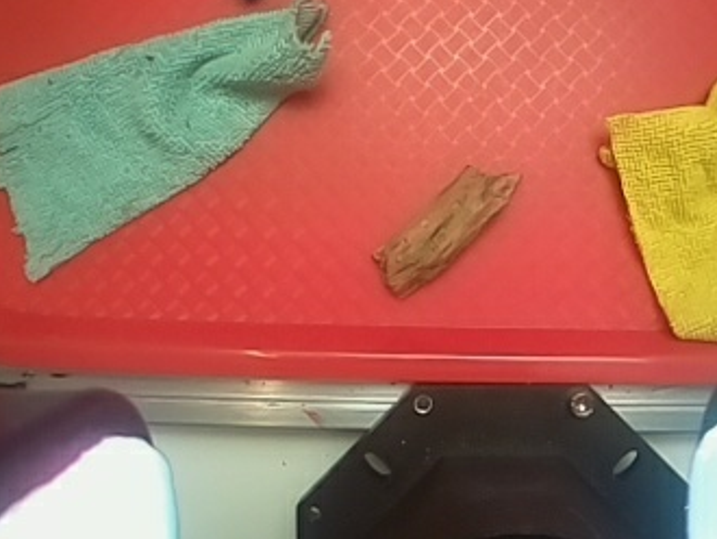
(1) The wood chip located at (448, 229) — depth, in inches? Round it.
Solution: 11in
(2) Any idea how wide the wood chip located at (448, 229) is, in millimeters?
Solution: 23mm
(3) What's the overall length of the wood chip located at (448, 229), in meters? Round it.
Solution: 0.06m
